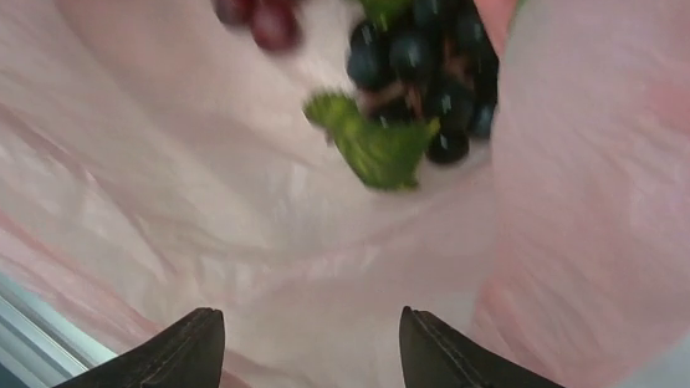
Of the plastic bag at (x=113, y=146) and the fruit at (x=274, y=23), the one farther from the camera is the plastic bag.
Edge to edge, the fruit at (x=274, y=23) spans 0.019 m.
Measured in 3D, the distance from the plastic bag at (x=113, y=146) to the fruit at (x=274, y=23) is 0.110 m.
